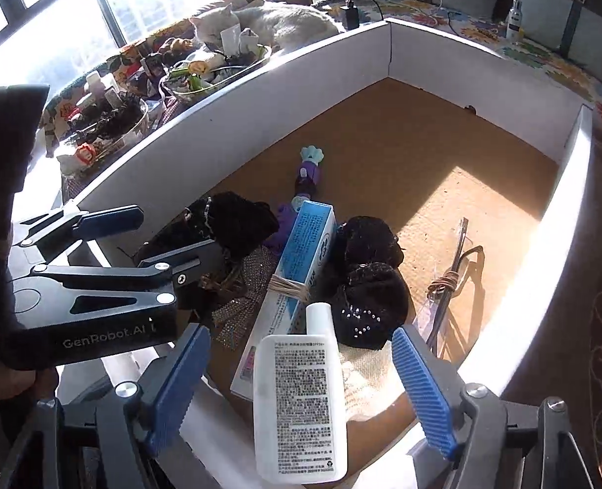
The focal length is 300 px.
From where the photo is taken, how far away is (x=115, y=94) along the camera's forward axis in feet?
1.722

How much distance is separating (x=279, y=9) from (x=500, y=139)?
734 millimetres

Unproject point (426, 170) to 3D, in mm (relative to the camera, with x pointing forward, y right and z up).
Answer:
(282, 127, 74)

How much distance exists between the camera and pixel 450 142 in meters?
0.300

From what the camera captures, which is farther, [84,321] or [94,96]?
[94,96]

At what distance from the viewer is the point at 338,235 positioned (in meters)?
0.204

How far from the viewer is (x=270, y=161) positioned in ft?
1.041

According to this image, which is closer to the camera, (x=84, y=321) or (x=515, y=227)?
(x=84, y=321)

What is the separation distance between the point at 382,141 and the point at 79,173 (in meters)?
0.548

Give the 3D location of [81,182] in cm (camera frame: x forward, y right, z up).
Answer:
(45.8, -41.7, 12.0)

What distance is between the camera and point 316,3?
3.318 feet

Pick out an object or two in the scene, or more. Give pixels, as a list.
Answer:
- white bottle (301, 403)

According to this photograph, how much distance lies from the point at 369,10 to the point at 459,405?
124.0cm

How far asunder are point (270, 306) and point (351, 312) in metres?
0.047

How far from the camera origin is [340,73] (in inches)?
13.22

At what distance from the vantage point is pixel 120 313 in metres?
0.086

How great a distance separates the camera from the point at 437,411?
7.0 cm

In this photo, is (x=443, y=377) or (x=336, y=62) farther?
(x=336, y=62)
